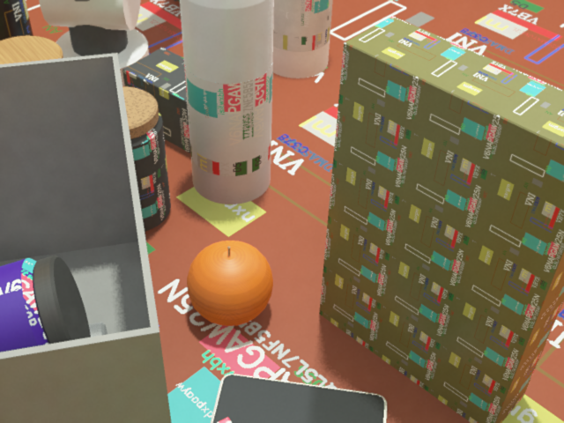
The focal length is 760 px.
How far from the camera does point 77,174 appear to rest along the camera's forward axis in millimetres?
701

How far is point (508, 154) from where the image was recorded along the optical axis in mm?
468

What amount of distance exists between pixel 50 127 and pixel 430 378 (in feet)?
1.286

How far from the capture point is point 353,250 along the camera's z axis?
2.057 ft

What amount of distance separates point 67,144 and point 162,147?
100 millimetres

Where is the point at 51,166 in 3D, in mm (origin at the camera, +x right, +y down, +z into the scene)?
(-209, -41, 688)

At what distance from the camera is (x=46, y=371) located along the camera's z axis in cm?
41.9

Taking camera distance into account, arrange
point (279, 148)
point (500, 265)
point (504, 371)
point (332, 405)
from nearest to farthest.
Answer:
1. point (500, 265)
2. point (504, 371)
3. point (332, 405)
4. point (279, 148)

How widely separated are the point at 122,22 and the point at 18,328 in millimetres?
529

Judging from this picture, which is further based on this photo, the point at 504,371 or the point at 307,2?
the point at 307,2

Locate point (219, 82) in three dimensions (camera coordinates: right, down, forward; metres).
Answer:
(-0.059, -0.123, 0.719)

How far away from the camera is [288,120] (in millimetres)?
942

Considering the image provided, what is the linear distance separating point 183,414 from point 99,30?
52.5cm

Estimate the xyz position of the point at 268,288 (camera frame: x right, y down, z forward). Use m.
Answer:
(-0.012, 0.069, 0.676)

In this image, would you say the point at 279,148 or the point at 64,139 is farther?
the point at 279,148

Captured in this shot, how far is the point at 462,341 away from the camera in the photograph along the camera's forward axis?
1.928 ft

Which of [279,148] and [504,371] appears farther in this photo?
[279,148]

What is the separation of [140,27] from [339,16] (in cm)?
29.7

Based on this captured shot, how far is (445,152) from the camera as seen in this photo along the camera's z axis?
503 millimetres

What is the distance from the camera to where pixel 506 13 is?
1.160 m

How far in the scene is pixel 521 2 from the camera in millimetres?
1189

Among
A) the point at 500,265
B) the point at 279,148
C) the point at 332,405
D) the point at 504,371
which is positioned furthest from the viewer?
the point at 279,148

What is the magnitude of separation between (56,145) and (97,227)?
4.24 inches
